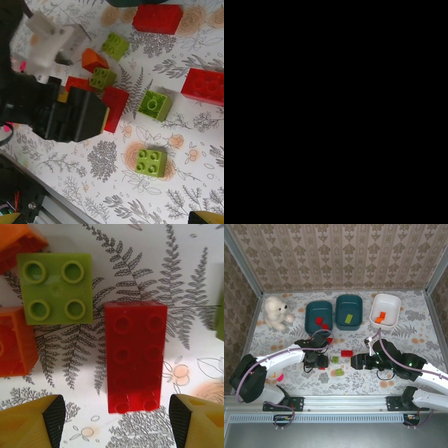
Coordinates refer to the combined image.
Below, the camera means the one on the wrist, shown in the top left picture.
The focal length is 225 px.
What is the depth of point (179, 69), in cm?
29.3
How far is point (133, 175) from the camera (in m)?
0.308
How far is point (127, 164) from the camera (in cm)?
31.7
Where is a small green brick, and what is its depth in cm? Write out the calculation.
Position in the image: (152, 160)
Endpoints: (136, 160), (165, 164)
Span in pixels = √((165 − 136)² + (164 − 160)²) = 29 px
Physical span ≈ 3.7 cm
Depth = focal length × physical span ÷ span in pixels = 225 × 3.7 ÷ 29 = 28.7 cm
